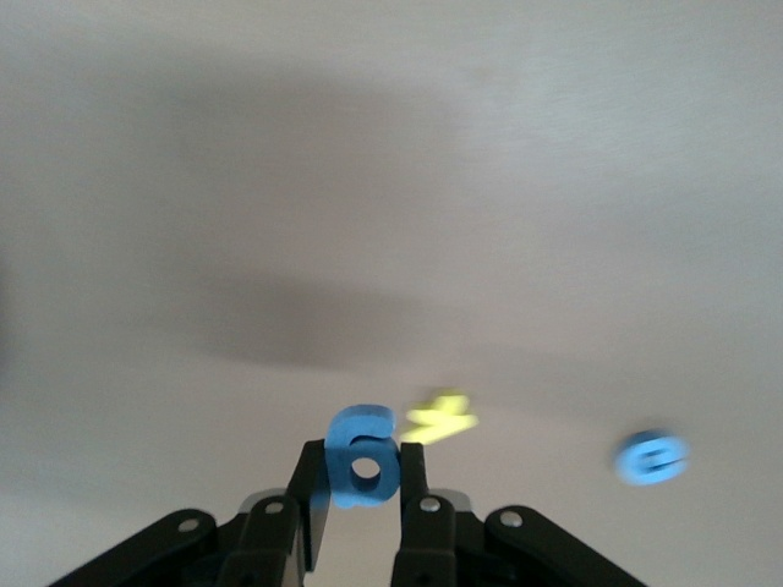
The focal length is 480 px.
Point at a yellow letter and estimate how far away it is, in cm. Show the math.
Location: (441, 418)
Endpoints: (405, 431), (469, 404)
Apparent size = sqrt((469 - 405)^2 + (431 - 404)^2) = 69 px
Actual size: about 3.9 cm
Depth = focal length * actual size / apparent size = 480 * 3.9 / 69 = 27.1 cm
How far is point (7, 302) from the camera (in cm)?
23.3
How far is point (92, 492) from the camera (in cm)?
27.9
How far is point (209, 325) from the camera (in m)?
0.24
